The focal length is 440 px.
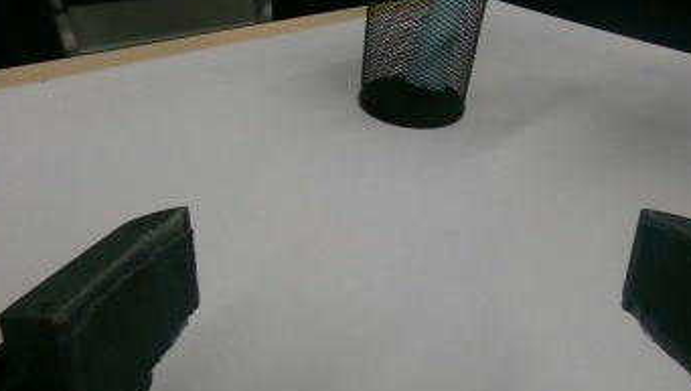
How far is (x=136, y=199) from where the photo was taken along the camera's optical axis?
23.5 centimetres

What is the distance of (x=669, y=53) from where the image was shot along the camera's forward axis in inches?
19.90

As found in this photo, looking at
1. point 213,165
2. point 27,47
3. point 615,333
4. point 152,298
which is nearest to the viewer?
point 152,298

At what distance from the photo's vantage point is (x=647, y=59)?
0.482m

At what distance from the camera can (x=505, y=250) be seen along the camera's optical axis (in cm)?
22.1

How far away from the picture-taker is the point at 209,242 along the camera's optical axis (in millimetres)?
214

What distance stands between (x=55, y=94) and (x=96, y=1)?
4.752 feet

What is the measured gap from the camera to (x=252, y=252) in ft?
0.689

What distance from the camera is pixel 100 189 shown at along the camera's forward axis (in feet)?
0.789

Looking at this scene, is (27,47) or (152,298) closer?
(152,298)

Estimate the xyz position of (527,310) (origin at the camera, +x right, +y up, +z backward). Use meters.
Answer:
(0.081, -0.051, -0.191)

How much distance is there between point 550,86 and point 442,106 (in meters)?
0.157

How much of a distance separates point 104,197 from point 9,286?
62mm

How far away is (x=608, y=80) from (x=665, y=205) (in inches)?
8.39

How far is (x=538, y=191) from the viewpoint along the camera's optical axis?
265 mm

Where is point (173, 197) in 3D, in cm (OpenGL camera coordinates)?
(-9.1, -0.1, -23.9)

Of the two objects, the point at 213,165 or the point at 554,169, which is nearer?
the point at 213,165

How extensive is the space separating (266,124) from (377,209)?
113 mm

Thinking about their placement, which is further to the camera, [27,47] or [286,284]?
[27,47]

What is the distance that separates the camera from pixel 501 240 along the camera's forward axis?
0.227 m

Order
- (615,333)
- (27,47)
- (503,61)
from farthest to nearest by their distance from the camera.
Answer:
(27,47), (503,61), (615,333)

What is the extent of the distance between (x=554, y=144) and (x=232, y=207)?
0.754ft

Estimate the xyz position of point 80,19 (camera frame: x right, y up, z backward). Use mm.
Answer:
(-870, 580, -1488)
